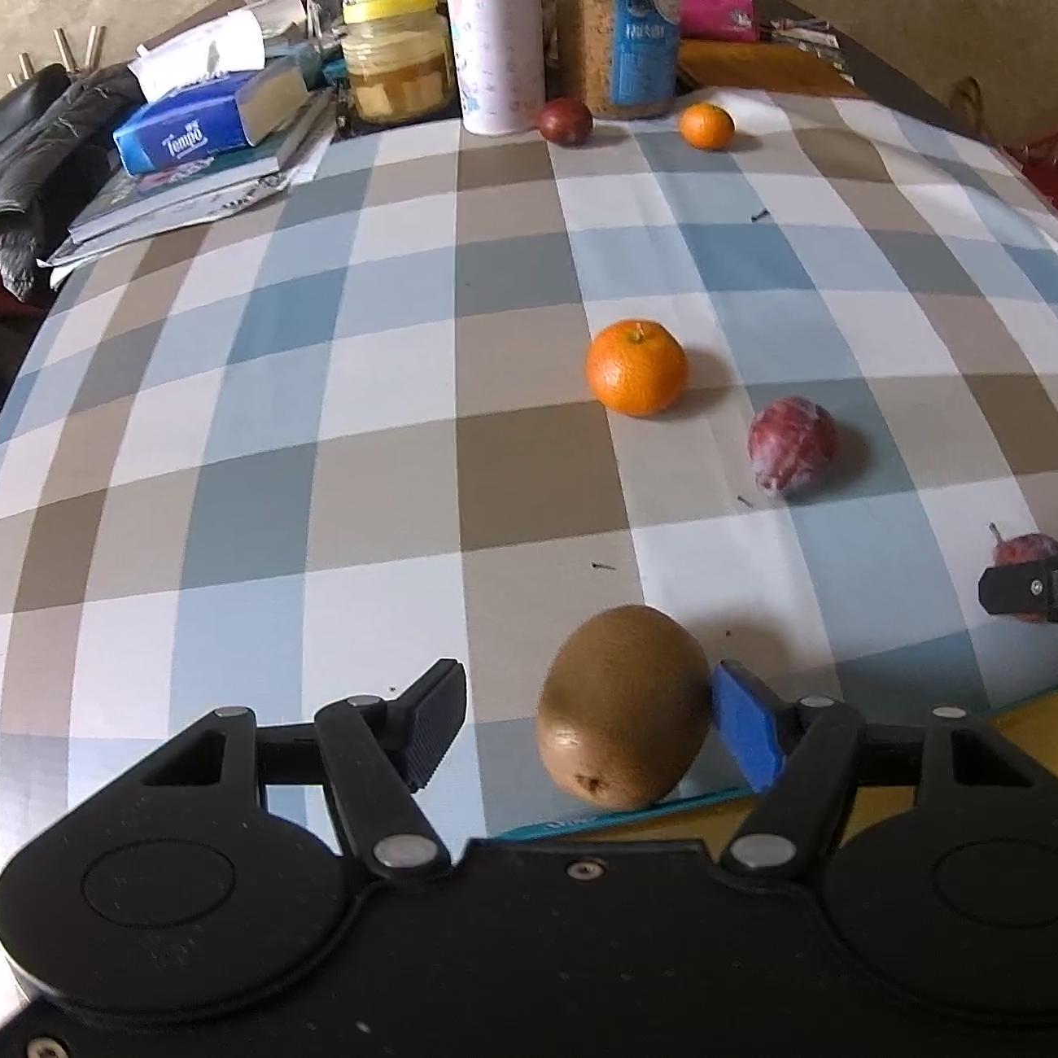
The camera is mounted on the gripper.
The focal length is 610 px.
Question: To focus on the kiwi instead of the orange at (634, 358), should a photographer set the lens nearer or farther?
Answer: nearer

Question: If this photo were mirrored left-to-right, would the kiwi then appear to the left of the plum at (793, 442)?
Answer: no

Question: Cropping slivers off the image's lower edge, which object is lost sooner, the plum or the kiwi?
Answer: the kiwi

Question: Which one, the plum or the orange at (634, 358), is not the leftmost of the two?
Answer: the plum

Question: With only the camera's flash lighting them and equally reflective surfaces, which should I tell someone will look dimmer, the plum or the kiwi?
Answer: the plum

Question: If the picture loses rows of pixels from its bottom, does the orange at (634, 358) outlast the kiwi?
Answer: yes

